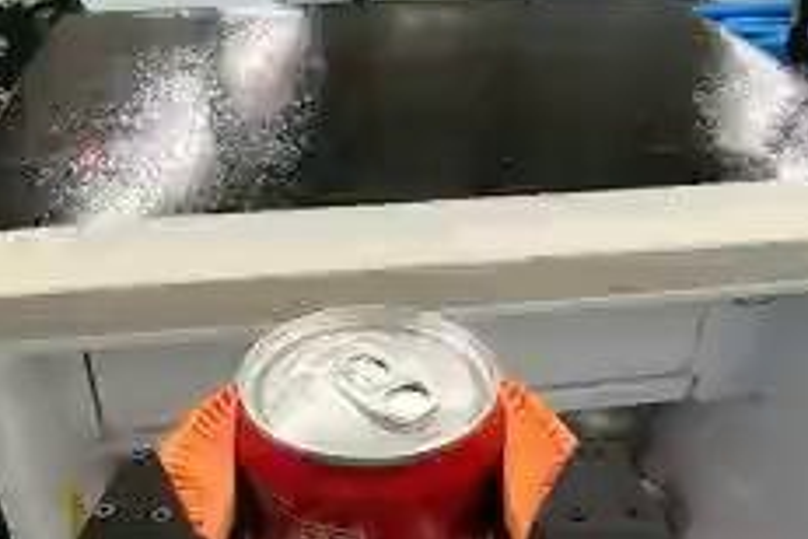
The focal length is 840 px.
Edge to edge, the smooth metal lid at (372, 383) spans 6 cm.
